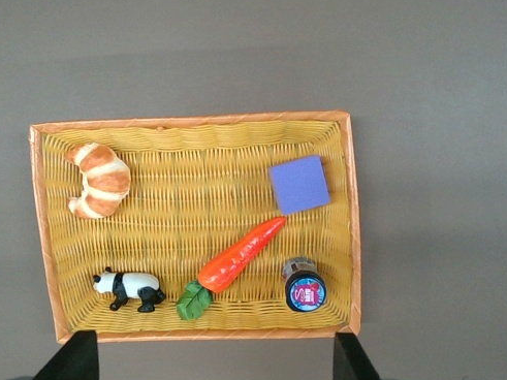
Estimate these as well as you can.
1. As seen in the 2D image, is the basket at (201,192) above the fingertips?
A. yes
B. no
A. yes
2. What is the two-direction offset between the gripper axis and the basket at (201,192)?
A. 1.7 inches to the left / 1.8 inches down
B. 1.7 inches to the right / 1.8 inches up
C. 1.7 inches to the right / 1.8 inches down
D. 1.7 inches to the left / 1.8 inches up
D. 1.7 inches to the left / 1.8 inches up
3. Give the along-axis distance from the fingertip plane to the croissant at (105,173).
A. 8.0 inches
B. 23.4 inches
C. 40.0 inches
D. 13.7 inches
D. 13.7 inches
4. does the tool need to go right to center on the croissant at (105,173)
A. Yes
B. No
B. No
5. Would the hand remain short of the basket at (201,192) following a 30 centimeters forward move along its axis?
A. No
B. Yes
B. Yes
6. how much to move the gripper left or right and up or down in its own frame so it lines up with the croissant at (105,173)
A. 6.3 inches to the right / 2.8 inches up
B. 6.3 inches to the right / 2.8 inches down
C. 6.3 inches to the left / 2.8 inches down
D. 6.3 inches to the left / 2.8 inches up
D. 6.3 inches to the left / 2.8 inches up
